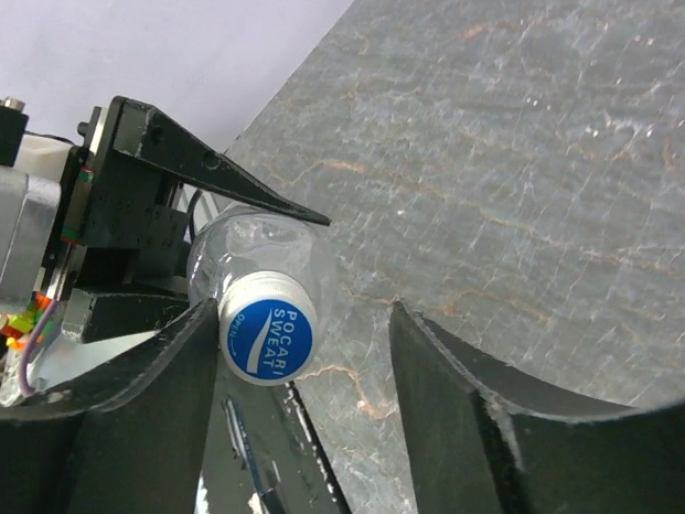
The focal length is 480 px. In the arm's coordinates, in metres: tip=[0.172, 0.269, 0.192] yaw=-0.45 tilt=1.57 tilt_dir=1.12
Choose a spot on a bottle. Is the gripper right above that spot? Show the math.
Bottle: at (265, 334)
Going straight down, the gripper lands at: (304, 306)
Error right in the image ≈ -0.005 m
Error up in the image ≈ -0.013 m
Image right, in the arm's axes = (cos(yaw), sin(yaw)) = (cos(-0.45), sin(-0.45)) = (0.900, -0.435)
Image up, in the arm's axes = (-sin(yaw), cos(yaw)) = (0.435, 0.900)
Move = error right × image right + error up × image up = -0.005 × (0.900, -0.435) + (-0.013) × (0.435, 0.900) = (-0.010, -0.010) m
Goal = tip + move = (0.172, 0.269) + (-0.010, -0.010) = (0.162, 0.259) m
Length of the move = √((-0.010)² + (-0.010)²) = 0.014 m
Lined up (within 0.02 m)? 0.014 < 0.02, so yes
